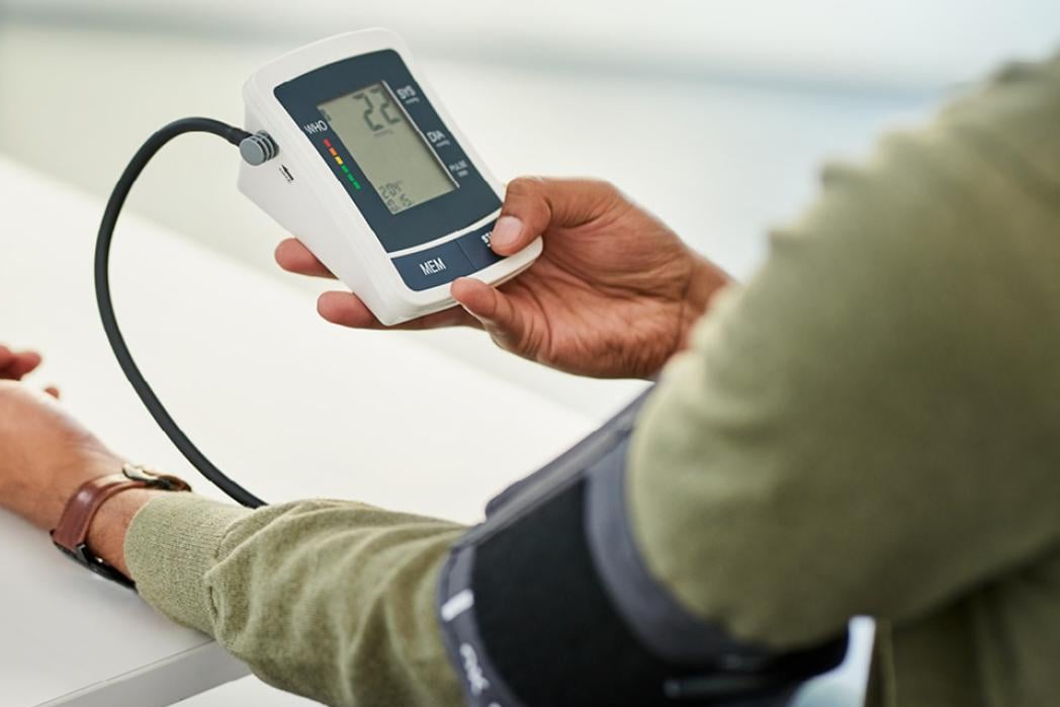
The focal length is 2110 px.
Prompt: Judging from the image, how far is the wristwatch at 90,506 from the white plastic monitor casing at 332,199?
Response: The wristwatch at 90,506 and the white plastic monitor casing at 332,199 are 18.3 cm apart.

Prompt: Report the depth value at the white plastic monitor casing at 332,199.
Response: Seen from the camera, the white plastic monitor casing at 332,199 lies at a depth of 100.3 cm.

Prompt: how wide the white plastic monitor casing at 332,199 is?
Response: The width across the white plastic monitor casing at 332,199 works out to 9.5 cm.

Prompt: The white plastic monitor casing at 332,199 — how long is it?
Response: At full length, the white plastic monitor casing at 332,199 measures close to 14.2 cm.

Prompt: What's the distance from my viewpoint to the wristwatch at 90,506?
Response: The estimated depth of the wristwatch at 90,506 from the camera is 98.7 cm.

